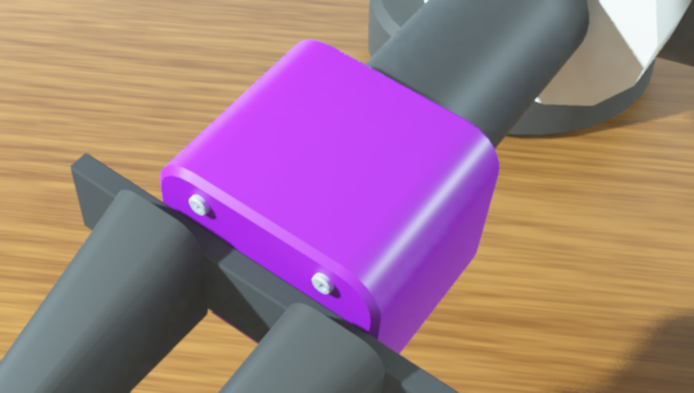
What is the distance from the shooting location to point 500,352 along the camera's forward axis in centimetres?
37.6

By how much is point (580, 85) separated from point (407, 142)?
10.5 cm

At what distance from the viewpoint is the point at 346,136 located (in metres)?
0.239

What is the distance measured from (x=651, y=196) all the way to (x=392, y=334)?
232 mm

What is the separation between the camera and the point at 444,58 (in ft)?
0.873

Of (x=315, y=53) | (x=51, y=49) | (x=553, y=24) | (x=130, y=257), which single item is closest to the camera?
(x=130, y=257)

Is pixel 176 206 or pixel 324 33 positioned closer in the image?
pixel 176 206

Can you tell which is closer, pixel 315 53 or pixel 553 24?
pixel 315 53

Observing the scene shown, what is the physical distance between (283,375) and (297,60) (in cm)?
8.0

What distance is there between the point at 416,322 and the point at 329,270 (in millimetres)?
45

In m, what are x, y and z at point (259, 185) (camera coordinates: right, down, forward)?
(-0.019, -0.002, 0.229)

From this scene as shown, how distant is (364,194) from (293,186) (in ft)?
0.051

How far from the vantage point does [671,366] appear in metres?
0.372

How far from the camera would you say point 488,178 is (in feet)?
0.802

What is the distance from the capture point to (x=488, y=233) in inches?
16.54

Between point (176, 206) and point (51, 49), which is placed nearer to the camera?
point (176, 206)

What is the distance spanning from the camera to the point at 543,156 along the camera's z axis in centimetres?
45.5

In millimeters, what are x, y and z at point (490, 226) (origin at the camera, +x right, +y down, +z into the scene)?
(58, 12, 423)

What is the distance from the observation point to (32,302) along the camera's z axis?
39.0cm

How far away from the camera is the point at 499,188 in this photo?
17.32 inches

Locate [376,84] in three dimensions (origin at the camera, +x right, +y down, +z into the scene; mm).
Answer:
(7, -27, 249)

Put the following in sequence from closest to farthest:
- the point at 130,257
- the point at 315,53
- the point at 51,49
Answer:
the point at 130,257 → the point at 315,53 → the point at 51,49
